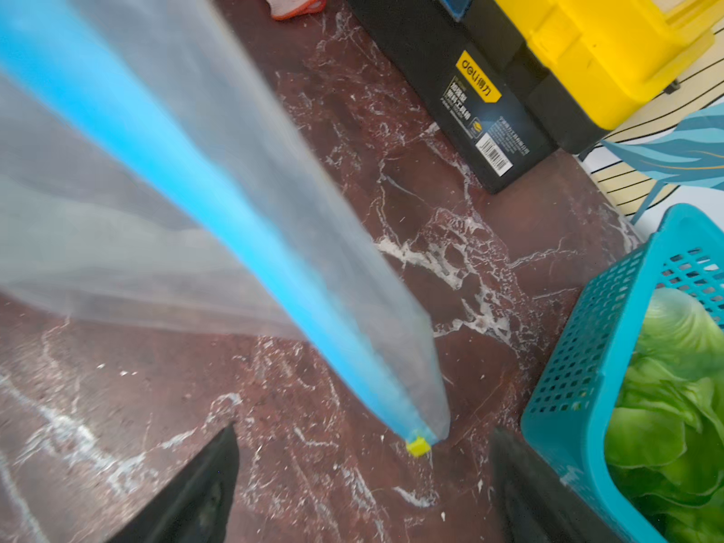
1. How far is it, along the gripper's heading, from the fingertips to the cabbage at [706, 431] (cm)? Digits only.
7
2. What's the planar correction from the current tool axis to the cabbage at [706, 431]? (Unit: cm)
22 right, 9 down
